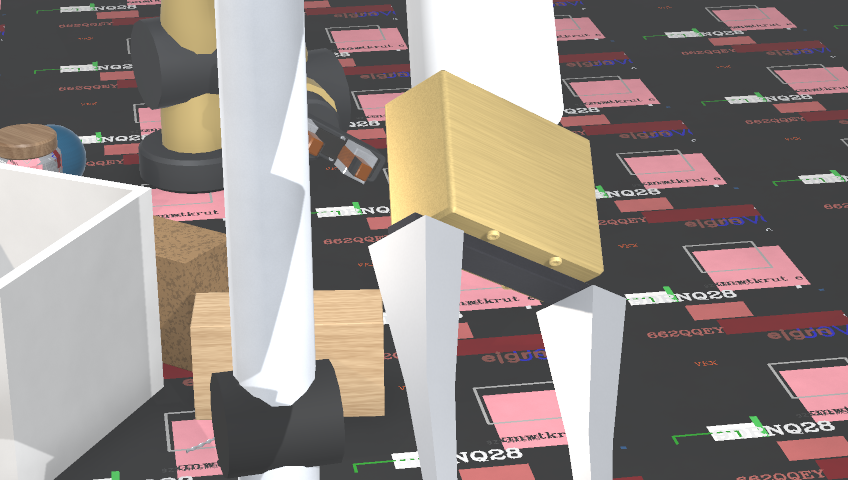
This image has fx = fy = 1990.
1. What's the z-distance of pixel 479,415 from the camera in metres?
Pixel 479,415 appears at a camera distance of 1.53 m.
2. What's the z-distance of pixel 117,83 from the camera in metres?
Pixel 117,83 appears at a camera distance of 2.26 m.
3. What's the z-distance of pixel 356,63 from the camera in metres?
Pixel 356,63 appears at a camera distance of 2.33 m.
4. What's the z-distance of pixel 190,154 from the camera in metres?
Pixel 190,154 appears at a camera distance of 1.95 m.
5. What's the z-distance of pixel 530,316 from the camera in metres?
Pixel 530,316 appears at a camera distance of 1.69 m.
